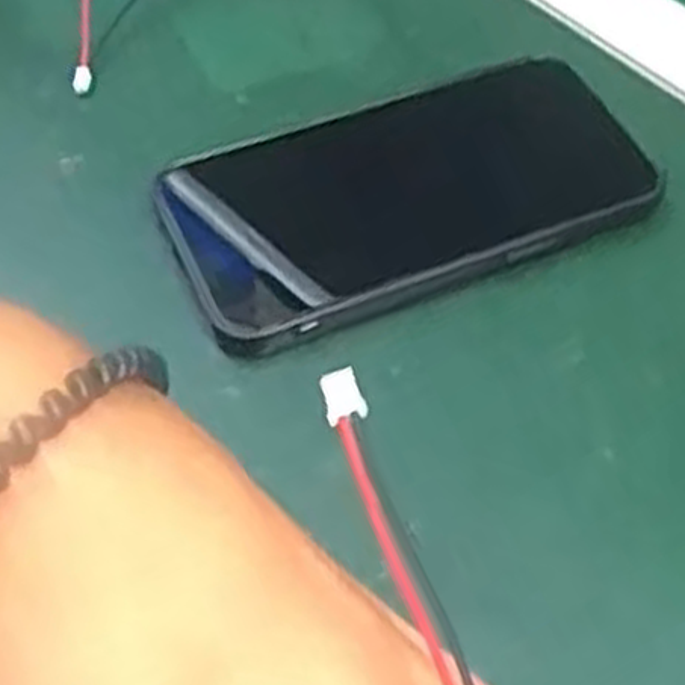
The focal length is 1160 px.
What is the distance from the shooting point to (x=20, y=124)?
15.04 inches

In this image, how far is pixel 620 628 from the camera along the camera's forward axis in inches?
10.79

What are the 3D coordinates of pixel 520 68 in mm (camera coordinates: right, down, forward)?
(59, -91, 381)

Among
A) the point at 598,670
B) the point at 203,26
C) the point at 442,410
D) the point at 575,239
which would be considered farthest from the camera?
the point at 203,26

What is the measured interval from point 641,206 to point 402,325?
0.275 ft

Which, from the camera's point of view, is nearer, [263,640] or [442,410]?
[263,640]

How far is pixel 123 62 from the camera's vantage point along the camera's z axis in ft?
1.288

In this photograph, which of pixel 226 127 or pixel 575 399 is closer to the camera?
pixel 575 399

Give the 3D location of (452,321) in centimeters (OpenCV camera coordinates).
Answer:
(3.2, -0.6, 32.9)

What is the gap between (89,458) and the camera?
6.26 inches

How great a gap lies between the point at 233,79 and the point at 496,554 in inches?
7.47

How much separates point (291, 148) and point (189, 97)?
0.042 m

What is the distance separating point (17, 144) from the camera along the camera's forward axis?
378mm

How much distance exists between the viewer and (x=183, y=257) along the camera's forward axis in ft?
1.107

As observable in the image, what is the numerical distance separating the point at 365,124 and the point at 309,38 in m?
0.055

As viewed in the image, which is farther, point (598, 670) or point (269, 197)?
point (269, 197)

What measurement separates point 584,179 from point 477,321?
70 millimetres

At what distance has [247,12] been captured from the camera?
1.357ft

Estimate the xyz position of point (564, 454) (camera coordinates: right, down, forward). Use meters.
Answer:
(0.058, 0.029, 0.301)

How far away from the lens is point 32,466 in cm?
15.5

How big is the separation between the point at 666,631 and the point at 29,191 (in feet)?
0.755

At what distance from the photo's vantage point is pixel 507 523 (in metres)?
0.288

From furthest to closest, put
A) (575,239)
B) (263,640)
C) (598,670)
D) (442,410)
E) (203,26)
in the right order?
1. (203,26)
2. (575,239)
3. (442,410)
4. (598,670)
5. (263,640)
